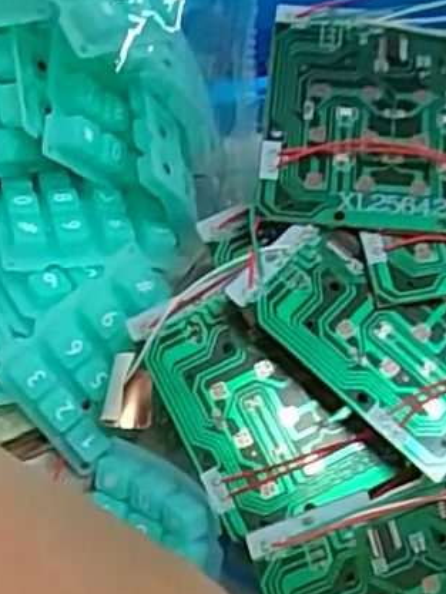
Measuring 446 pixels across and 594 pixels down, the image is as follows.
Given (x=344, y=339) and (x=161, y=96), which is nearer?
(x=344, y=339)

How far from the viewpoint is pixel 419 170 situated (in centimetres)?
23.7

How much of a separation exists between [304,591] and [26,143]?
16.4cm

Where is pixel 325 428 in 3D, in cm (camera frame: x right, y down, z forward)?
(2.9, 3.7, 23.3)

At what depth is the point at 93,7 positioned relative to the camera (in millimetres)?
239

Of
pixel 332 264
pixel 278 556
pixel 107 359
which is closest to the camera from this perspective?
pixel 278 556

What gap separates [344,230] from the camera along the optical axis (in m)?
0.23

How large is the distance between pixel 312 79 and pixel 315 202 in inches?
1.64

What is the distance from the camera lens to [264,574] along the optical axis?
8.16 inches

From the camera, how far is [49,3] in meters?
0.24

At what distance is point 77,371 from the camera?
251 mm

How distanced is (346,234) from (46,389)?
0.10m

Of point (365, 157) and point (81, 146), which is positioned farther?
point (81, 146)

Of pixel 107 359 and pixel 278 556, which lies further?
pixel 107 359

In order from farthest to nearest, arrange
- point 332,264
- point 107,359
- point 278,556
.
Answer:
point 107,359 > point 332,264 > point 278,556

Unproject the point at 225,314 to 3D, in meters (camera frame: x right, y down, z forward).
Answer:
(0.001, 0.005, 0.242)

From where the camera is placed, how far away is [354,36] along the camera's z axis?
0.26 m

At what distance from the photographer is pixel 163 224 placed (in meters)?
0.28

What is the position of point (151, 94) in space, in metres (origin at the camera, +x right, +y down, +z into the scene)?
(-0.022, -0.063, 0.265)

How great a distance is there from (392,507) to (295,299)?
0.198 feet

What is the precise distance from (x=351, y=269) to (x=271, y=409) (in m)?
0.04

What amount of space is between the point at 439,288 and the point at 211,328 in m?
0.07

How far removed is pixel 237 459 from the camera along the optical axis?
0.23 meters
